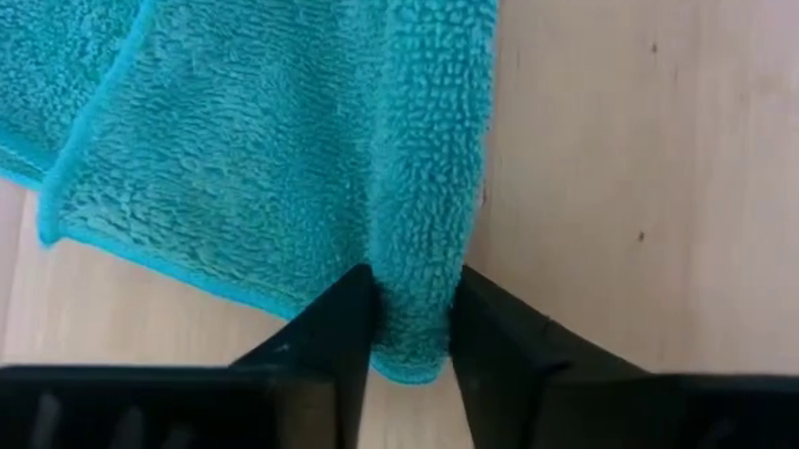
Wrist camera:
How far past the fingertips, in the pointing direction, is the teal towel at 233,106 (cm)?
The axial distance from the jaws to the teal towel at 233,106 is 2.5 centimetres.
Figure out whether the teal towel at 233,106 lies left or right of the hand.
To center on the teal towel at 233,106, the arm must translate left.
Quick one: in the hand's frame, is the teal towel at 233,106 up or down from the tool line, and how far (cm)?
For the arm to point straight at the teal towel at 233,106, its up/down shift in the tool frame is 4.1 centimetres up.
